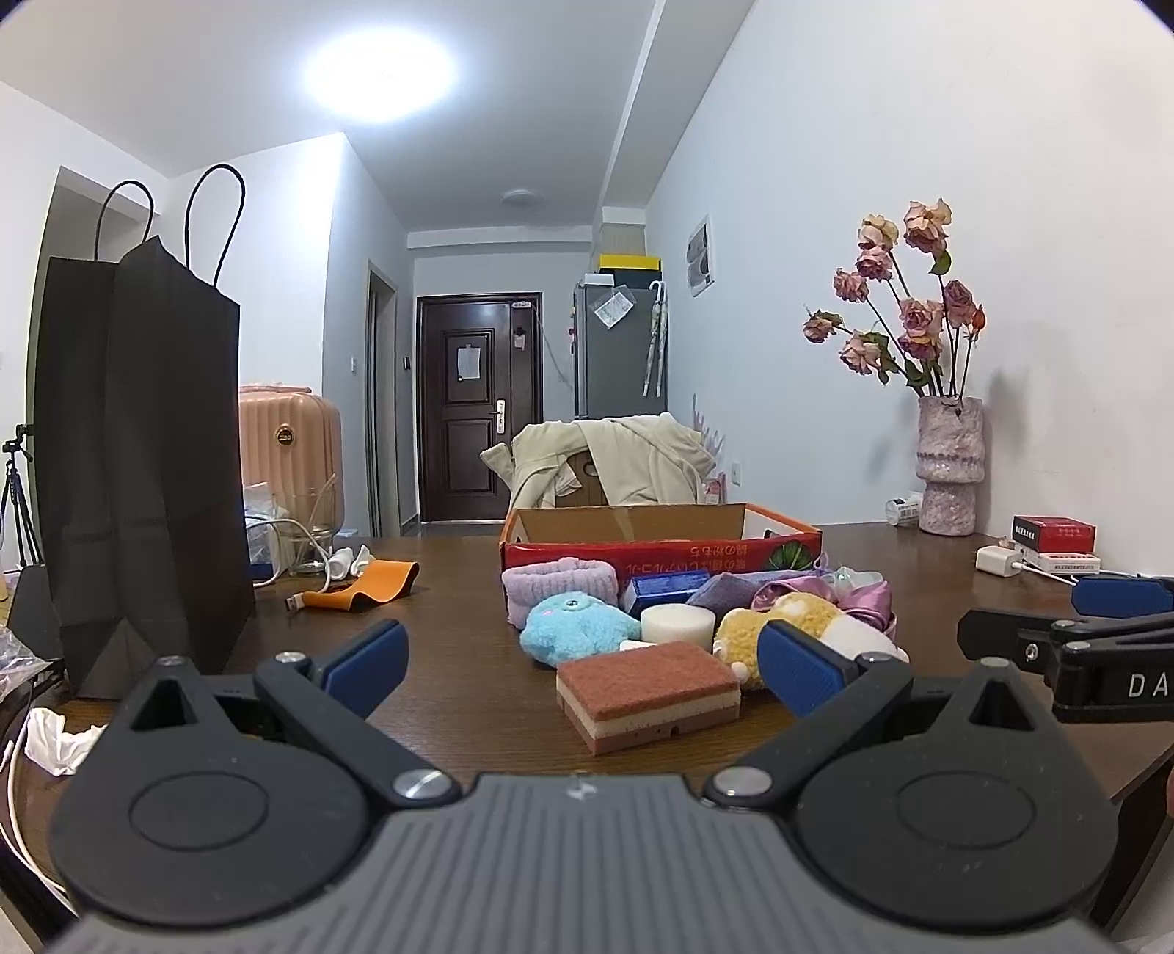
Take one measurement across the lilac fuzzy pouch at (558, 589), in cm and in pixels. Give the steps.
Real size ≈ 9.9 cm
Endpoints: (507, 600), (617, 578)
Size in pixels = √((617 − 507)² + (600 − 578)²) = 112 px
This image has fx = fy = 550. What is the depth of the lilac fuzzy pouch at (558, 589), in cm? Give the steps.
Depth = focal length × real size / size in pixels = 550 × 9.9 / 112 = 48.6 cm
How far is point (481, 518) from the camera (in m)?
4.952
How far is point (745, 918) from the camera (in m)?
0.037
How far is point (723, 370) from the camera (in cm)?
227.1
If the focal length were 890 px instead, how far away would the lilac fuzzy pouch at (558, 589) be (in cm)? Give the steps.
Depth = focal length × real size / size in pixels = 890 × 9.9 / 112 = 78.7 cm
